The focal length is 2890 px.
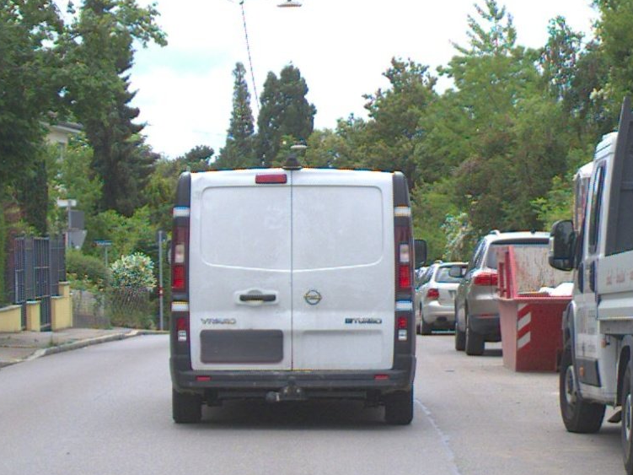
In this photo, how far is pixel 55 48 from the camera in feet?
160

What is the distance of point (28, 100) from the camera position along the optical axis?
158ft

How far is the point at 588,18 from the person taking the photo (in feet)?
171

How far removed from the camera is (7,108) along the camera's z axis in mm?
44895

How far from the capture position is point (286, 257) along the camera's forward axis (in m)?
20.8

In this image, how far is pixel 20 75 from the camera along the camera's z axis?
157 ft

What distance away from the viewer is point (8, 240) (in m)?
52.5
